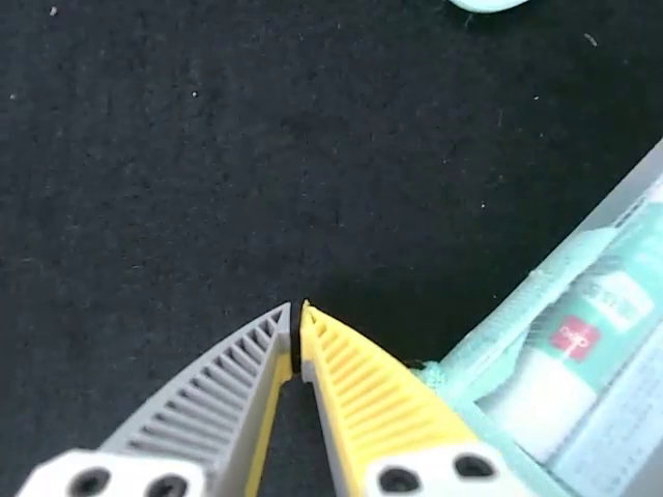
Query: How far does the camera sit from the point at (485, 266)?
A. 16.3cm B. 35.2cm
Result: A.
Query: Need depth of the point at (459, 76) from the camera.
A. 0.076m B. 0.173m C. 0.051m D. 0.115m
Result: B.
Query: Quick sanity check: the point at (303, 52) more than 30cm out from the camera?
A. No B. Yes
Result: A.
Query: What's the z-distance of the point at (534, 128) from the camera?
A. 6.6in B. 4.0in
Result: A.
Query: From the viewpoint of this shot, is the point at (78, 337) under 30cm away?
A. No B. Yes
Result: B.
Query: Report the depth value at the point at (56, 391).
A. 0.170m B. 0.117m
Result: A.
